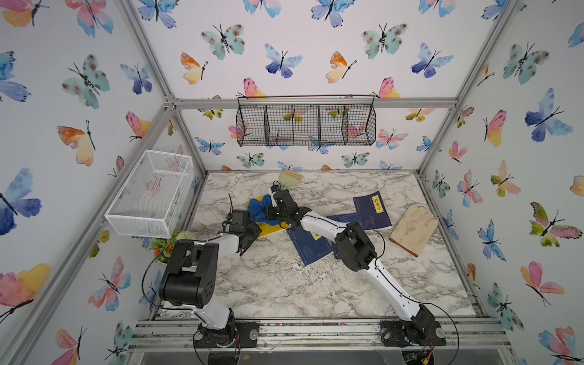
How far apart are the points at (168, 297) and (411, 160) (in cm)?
120.8
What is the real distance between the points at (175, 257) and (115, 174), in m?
0.42
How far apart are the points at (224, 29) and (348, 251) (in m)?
0.83
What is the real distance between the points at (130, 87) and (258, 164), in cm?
61.4
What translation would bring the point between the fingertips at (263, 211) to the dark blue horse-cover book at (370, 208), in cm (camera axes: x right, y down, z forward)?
49.7, -1.1, 2.3
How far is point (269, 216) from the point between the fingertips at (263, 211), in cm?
10.6
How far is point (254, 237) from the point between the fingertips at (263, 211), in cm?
18.5
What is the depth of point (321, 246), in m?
0.94
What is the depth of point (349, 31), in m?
0.78
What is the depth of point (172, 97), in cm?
92.8
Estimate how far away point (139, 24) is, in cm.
74.7
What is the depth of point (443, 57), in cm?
84.5
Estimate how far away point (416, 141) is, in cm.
113.5
